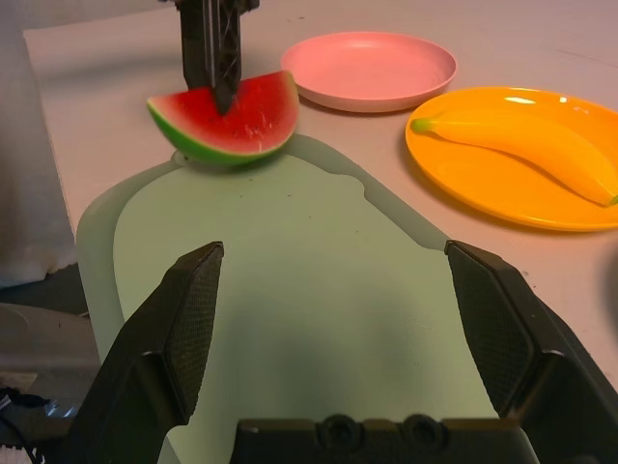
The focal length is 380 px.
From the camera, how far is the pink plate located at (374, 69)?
0.398 metres.
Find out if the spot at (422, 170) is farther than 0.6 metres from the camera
No.
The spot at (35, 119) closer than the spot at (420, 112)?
No.
